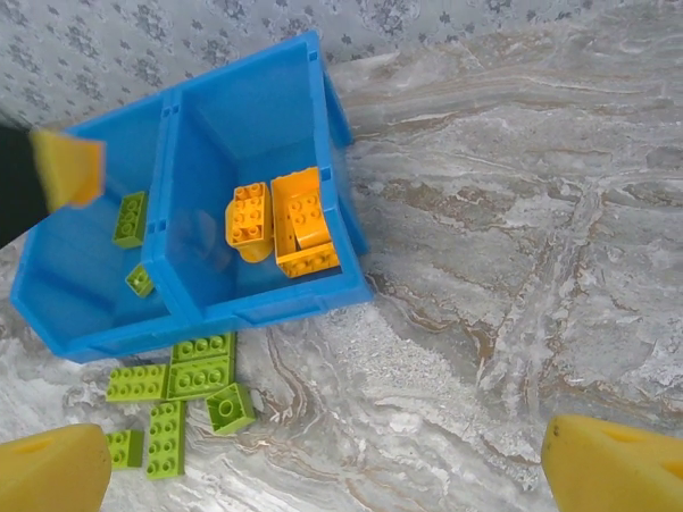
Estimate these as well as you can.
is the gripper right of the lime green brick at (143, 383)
yes
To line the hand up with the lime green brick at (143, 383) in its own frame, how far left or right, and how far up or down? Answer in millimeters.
166 left; 197 down
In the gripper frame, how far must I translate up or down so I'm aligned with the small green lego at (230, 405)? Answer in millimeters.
192 down
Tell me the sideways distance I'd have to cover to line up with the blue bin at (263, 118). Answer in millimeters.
61 left
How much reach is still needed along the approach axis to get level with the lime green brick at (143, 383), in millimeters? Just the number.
261
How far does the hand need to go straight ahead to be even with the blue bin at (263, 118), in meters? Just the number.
0.426
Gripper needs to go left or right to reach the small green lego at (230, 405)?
left
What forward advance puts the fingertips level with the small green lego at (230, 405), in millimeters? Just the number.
224
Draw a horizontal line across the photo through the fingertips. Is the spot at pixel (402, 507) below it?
yes
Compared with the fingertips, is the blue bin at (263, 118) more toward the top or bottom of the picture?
top
